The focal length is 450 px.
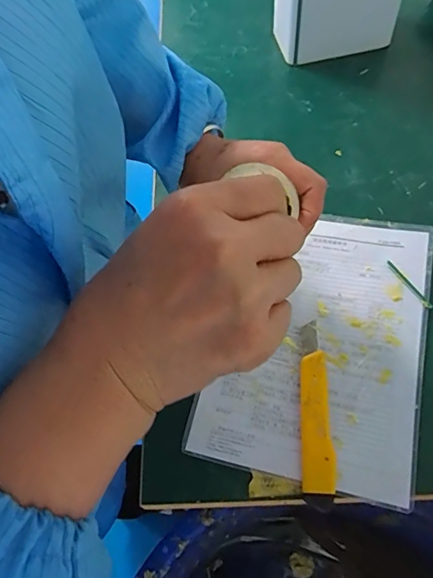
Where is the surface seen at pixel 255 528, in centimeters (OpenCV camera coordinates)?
(6.2, 37.9, 71.2)

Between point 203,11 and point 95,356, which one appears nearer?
point 95,356

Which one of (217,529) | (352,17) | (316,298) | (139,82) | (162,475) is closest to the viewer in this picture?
(139,82)

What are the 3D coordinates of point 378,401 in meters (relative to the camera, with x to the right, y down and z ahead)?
(0.164, 0.114, 0.456)

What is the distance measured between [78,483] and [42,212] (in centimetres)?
10.6

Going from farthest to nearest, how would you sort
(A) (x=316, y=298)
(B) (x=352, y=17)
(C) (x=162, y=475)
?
(B) (x=352, y=17)
(A) (x=316, y=298)
(C) (x=162, y=475)

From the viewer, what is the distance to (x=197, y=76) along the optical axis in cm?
35.0

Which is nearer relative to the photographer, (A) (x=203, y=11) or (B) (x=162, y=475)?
(B) (x=162, y=475)

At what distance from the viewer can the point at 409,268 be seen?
51.0 centimetres

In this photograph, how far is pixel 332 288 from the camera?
516 mm

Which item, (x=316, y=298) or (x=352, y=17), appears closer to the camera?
(x=316, y=298)

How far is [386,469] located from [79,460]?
1.127 ft

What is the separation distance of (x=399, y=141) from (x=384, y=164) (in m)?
0.044

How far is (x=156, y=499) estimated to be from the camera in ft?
1.399

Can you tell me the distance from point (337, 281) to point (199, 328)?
0.374 metres

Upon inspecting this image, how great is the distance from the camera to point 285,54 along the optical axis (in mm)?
712

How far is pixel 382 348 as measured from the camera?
1.572 ft

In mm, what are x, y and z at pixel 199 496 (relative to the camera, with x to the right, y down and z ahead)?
(-16, 197, 429)

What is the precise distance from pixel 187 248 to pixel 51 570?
125 mm

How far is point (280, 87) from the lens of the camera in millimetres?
697

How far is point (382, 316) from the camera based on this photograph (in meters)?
0.494

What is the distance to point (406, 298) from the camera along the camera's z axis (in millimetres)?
498

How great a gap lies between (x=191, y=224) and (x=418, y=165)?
522mm
